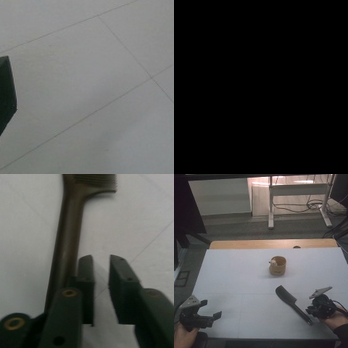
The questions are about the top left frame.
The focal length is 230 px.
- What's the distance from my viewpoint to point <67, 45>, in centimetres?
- It's roughly 22 centimetres from the lens.
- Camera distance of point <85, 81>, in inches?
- It's about 8 inches away.
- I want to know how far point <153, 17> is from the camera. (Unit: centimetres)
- It's about 26 centimetres away.
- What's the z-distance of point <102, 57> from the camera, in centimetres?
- It's 22 centimetres away.
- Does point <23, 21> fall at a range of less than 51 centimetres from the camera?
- Yes.
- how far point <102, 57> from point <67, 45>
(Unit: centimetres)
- Straight line: 4 centimetres.
